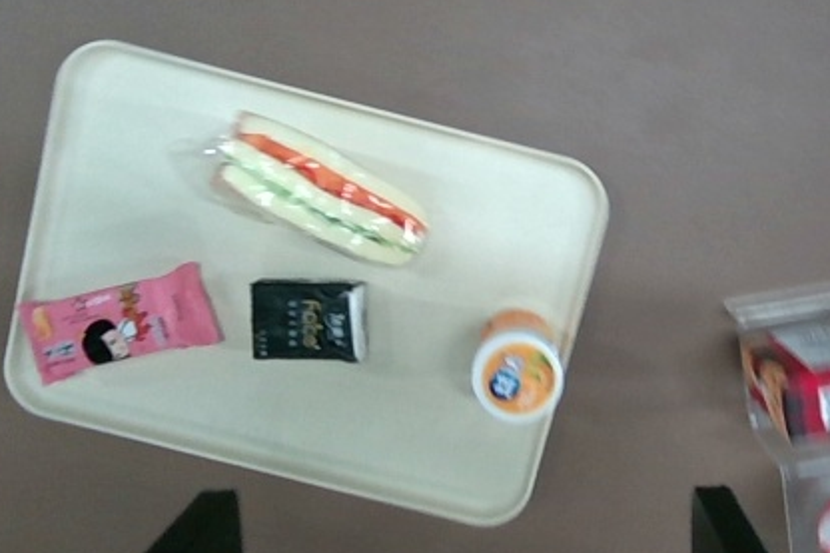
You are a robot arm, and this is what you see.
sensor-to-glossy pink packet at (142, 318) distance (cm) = 50.2
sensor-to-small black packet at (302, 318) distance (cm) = 51.0
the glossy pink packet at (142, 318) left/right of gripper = left
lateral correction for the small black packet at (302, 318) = left
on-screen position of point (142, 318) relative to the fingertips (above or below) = above
